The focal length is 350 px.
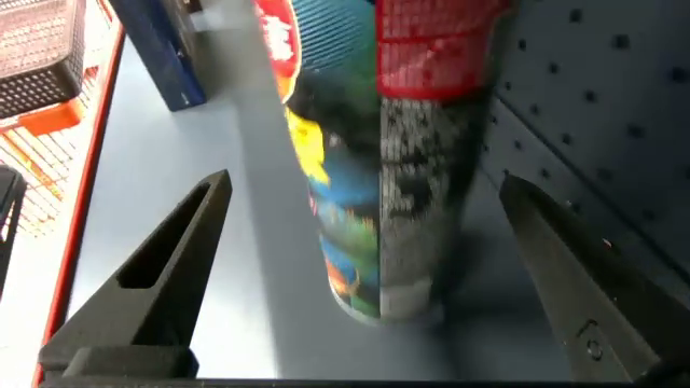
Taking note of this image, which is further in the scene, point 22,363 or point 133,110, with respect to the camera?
point 133,110

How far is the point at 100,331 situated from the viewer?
65 millimetres

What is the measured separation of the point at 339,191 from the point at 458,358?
0.134m

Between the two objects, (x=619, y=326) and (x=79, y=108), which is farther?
(x=79, y=108)

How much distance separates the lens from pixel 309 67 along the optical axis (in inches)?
3.06

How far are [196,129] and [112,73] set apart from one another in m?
0.158

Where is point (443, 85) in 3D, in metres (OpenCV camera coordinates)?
(0.022, -0.024, 0.077)

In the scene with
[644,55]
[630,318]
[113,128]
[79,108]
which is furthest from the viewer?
[79,108]

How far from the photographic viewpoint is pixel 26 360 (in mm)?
200

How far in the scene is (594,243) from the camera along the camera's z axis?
86mm

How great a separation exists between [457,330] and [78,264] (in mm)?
257

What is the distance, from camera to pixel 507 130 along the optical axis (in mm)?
209

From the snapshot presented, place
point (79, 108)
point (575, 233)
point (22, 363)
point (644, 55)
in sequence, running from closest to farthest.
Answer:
point (575, 233), point (644, 55), point (22, 363), point (79, 108)

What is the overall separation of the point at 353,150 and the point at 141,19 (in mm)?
265

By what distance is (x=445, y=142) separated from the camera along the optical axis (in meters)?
0.092

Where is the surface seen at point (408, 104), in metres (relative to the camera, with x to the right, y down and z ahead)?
(0.015, -0.021, 0.080)

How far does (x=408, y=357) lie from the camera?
19.1cm

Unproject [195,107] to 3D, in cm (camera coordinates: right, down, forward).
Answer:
(-14.8, -8.7, 35.1)

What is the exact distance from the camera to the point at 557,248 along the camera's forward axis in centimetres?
8.9

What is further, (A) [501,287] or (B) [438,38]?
(A) [501,287]

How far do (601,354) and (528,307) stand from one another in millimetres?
138

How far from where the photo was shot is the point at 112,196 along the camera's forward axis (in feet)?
0.933

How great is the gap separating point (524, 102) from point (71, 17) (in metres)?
0.806
